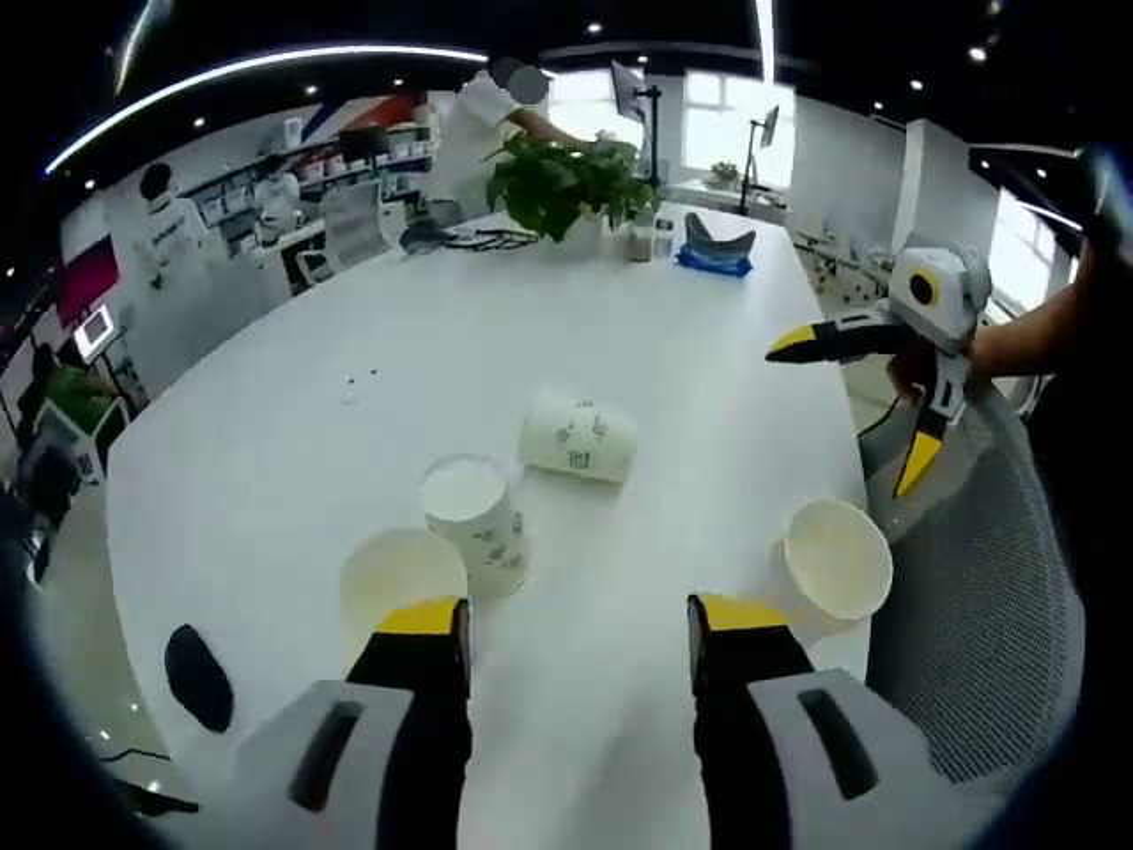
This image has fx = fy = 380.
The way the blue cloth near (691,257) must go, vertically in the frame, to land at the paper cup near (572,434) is down.
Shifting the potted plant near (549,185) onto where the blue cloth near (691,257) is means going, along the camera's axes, 31.5 centimeters to the right, 9.7 centimeters down and 12.8 centimeters forward.
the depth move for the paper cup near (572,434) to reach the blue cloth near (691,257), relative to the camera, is farther
